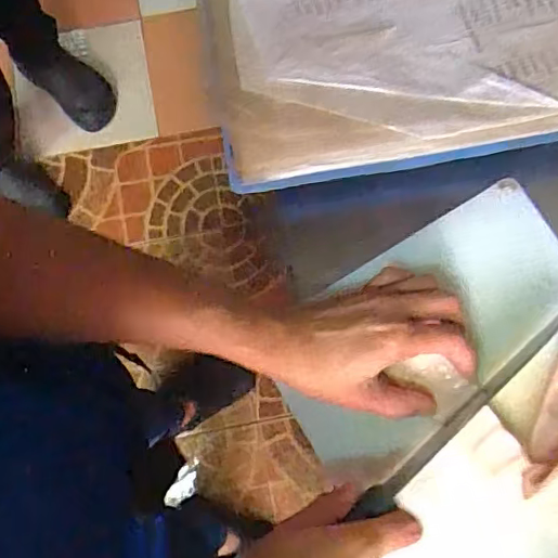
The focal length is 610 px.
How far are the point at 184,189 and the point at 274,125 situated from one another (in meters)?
0.93

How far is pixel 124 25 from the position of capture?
1322mm

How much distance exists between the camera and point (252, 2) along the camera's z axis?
0.40 meters

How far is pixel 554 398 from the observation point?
39.5cm

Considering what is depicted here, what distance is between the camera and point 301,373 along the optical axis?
1.162 ft

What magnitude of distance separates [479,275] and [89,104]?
1.13 meters

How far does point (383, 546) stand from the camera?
1.096ft

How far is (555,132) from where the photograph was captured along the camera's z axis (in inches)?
15.17

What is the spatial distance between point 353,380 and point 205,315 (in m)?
0.09

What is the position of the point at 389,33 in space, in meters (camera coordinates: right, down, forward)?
(0.073, -0.163, 0.392)

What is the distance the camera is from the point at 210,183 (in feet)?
4.22

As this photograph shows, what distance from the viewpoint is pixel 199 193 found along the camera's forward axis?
1.29 meters

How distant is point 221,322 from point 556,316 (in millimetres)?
225

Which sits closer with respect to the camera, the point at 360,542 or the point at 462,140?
the point at 360,542

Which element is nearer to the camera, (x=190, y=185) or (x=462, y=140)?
(x=462, y=140)

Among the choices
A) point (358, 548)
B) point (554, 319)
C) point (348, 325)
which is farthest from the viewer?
point (554, 319)

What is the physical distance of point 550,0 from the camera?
0.39m

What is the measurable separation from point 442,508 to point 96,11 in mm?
1284

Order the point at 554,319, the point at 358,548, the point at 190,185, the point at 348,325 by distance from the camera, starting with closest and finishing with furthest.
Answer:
the point at 358,548, the point at 348,325, the point at 554,319, the point at 190,185

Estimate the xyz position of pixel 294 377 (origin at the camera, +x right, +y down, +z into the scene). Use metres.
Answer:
(0.009, 0.056, 0.356)

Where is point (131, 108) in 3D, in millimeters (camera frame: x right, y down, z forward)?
(-323, -375, 1315)

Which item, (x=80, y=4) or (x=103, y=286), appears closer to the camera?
(x=103, y=286)

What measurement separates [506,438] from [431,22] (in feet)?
0.89
